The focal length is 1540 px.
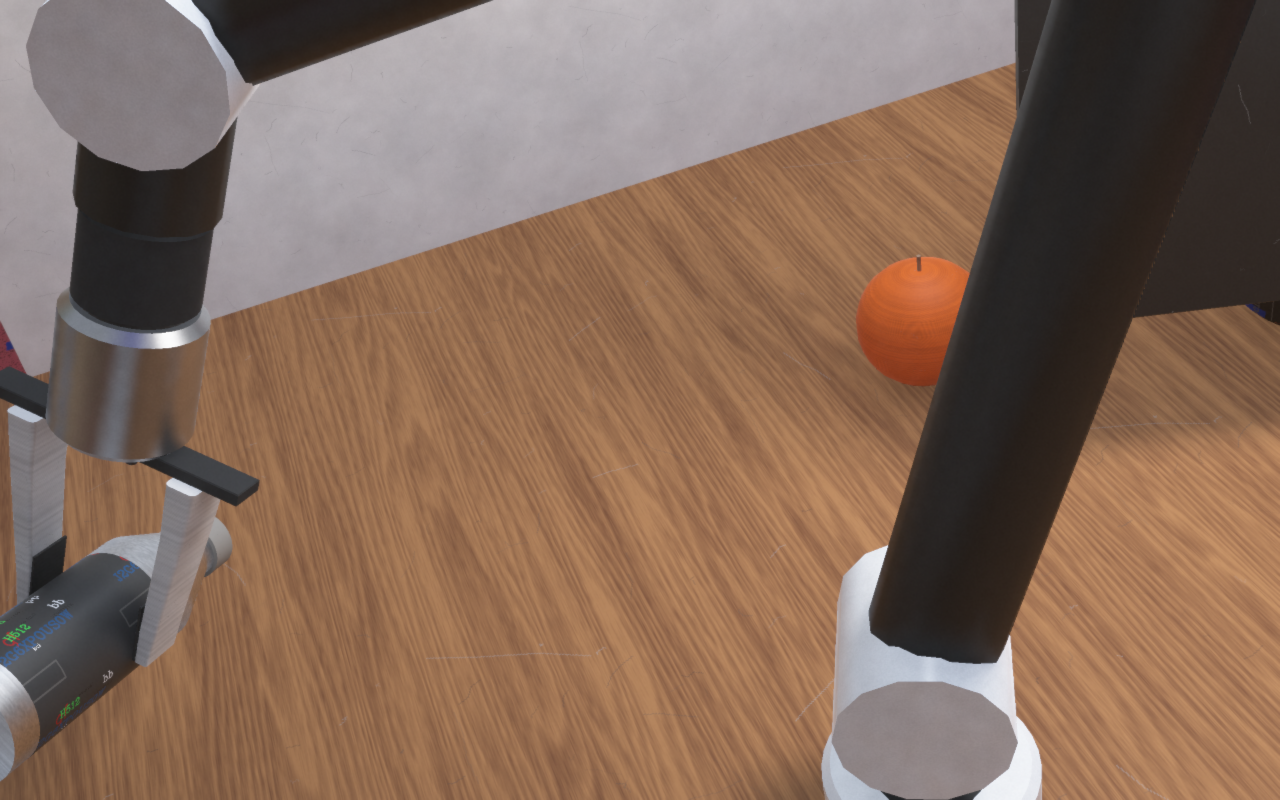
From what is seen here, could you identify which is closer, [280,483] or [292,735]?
[292,735]

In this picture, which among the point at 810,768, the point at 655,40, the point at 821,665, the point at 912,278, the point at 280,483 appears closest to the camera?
the point at 810,768

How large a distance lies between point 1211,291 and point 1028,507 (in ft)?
0.96

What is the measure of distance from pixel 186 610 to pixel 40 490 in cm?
8.9

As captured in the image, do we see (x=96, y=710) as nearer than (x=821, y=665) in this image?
No

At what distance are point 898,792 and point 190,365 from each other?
334 mm

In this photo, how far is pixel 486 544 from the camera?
88.9 centimetres

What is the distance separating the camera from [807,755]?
73.1 cm

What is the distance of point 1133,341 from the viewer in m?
0.94

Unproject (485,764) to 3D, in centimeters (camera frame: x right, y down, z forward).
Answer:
(-7.6, 17.9, 75.9)

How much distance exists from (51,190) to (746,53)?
0.62 metres

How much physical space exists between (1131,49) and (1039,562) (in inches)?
16.50

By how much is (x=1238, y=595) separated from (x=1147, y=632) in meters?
0.05

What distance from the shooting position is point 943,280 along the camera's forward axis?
90.1 cm

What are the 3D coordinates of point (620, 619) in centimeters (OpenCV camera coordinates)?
(-1.0, 11.7, 82.3)

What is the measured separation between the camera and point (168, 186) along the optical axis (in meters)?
0.57

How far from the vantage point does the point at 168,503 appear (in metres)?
0.63

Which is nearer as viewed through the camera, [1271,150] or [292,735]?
[1271,150]

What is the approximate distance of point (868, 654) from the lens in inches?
24.06

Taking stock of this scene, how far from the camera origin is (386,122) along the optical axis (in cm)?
135.2

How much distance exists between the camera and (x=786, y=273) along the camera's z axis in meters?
1.06

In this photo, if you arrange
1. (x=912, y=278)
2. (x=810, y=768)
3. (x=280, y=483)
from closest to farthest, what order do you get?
(x=810, y=768) < (x=912, y=278) < (x=280, y=483)

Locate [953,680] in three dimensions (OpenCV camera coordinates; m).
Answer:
(0.120, 0.107, 0.589)
